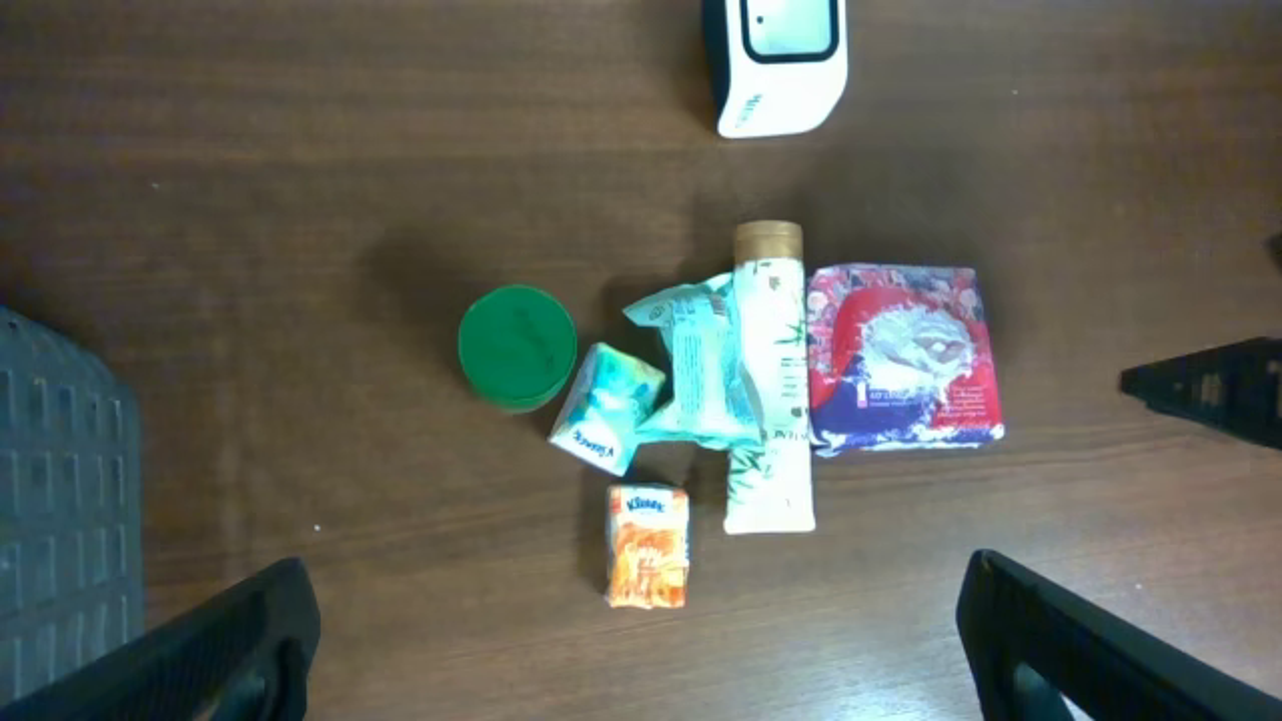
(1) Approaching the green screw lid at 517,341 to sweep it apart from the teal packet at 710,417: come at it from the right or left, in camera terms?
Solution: right
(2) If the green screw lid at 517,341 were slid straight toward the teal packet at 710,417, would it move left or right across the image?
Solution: right
